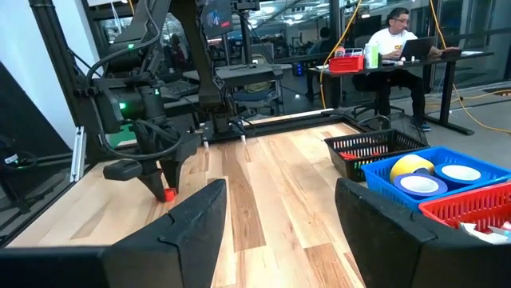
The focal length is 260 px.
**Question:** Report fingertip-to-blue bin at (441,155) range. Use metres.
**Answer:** 0.418 meters

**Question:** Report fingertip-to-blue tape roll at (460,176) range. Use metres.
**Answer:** 0.352 meters

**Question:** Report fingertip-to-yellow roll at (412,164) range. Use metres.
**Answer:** 0.345 meters

